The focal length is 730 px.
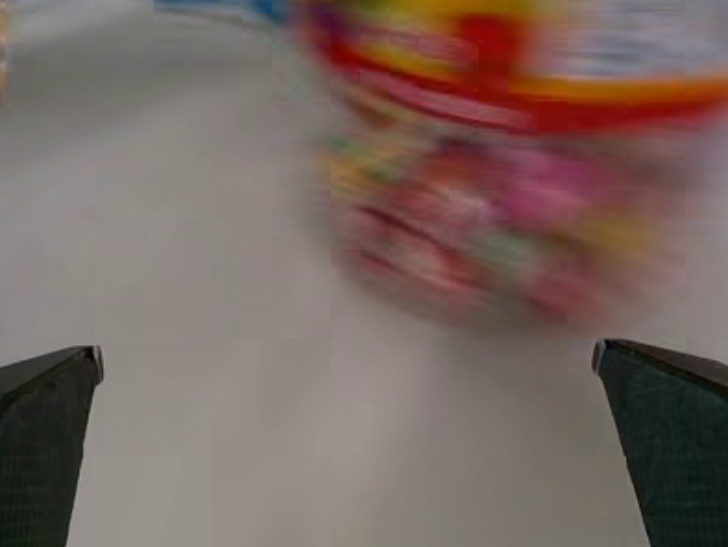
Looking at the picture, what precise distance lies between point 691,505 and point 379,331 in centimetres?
14.0

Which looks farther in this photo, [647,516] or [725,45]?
[725,45]

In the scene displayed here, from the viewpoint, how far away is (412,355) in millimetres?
209

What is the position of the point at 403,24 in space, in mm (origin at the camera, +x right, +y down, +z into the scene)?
(8, -53, 158)

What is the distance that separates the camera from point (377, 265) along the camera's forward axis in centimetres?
22.4

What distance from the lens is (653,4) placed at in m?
0.14

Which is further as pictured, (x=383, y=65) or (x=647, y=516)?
(x=383, y=65)

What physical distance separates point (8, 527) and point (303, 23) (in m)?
0.15

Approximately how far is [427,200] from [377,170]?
0.052 ft

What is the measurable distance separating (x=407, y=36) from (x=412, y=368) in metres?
0.09

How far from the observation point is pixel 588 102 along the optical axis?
15.8 centimetres

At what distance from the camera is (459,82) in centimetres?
16.1

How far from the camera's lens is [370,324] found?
21.8cm

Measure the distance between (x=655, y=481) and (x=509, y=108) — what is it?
9.5 centimetres

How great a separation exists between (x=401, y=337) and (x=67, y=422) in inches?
5.38

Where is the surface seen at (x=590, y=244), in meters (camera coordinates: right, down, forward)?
(0.060, -0.007, 0.197)

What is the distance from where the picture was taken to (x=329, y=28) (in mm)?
176

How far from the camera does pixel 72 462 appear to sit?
0.09 meters

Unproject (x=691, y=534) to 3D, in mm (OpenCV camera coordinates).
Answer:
(36, 28, 79)

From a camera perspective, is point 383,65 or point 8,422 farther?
point 383,65

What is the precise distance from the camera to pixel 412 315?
22.1cm
